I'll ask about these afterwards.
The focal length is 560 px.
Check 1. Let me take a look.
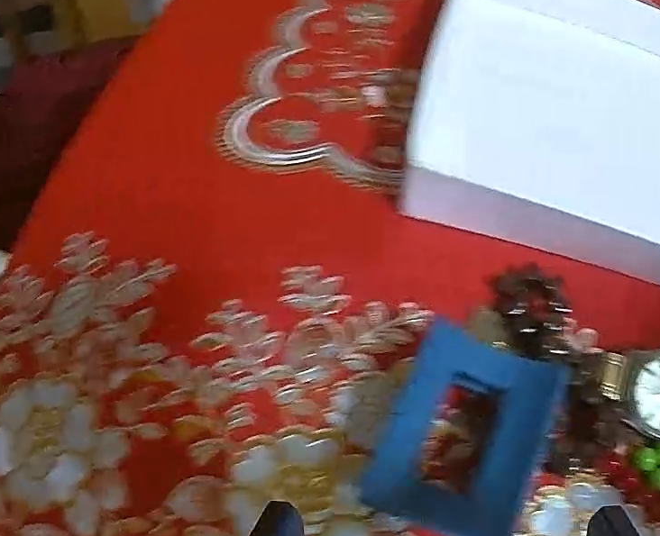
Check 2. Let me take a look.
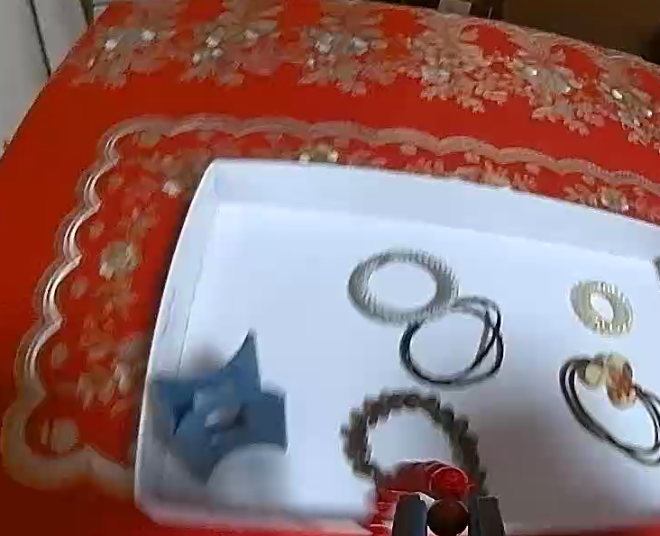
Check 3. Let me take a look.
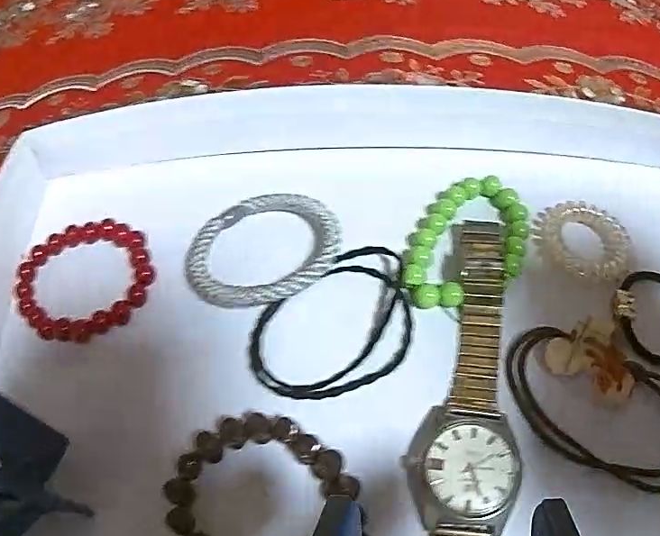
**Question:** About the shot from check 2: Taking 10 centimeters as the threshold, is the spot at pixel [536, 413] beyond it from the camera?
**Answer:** yes

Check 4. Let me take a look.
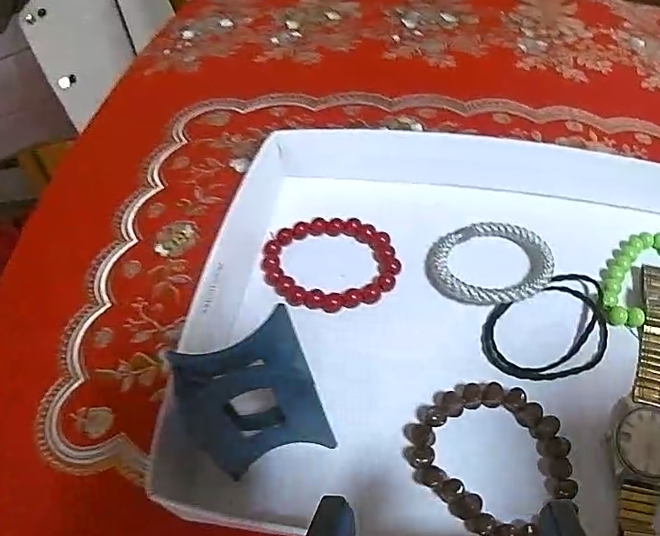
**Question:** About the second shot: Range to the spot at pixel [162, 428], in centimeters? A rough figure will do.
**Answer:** roughly 25 centimeters

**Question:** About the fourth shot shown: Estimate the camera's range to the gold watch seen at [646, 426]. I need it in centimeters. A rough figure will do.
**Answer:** roughly 20 centimeters

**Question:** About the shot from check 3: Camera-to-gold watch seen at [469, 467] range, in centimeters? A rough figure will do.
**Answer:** roughly 17 centimeters

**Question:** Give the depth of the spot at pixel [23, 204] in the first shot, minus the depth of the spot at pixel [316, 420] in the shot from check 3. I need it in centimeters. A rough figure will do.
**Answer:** 47 centimeters

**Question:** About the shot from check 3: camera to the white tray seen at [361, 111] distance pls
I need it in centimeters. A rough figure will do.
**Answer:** roughly 24 centimeters

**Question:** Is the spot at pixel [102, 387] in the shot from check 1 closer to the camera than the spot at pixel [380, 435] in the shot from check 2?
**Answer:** yes

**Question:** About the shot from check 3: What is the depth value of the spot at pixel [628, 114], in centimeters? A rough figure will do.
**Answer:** roughly 23 centimeters

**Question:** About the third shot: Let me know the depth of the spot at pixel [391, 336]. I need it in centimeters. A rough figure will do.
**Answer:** roughly 20 centimeters

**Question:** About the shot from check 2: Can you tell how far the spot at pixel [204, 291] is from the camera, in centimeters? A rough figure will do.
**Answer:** roughly 31 centimeters

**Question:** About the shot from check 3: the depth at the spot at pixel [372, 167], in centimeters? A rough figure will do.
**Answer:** roughly 25 centimeters

